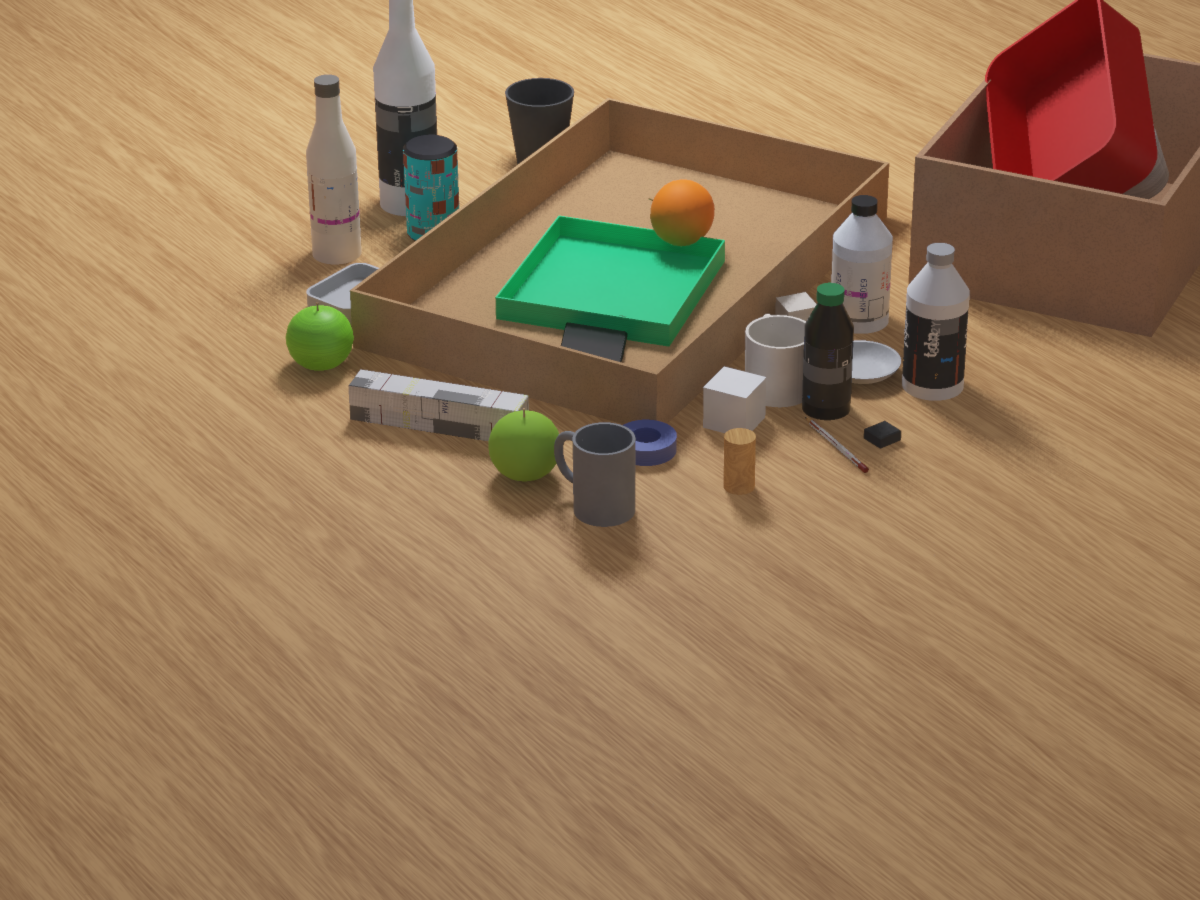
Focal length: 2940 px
* **distance from camera to the mug located at (600,473) (meters):** 3.04
* **the can located at (429,182) observed depth (meters):** 3.57
* **viewer distance to the bin located at (1074,101) (meters):** 3.58
* **depth at the surface at (789,344) (meters):** 3.32
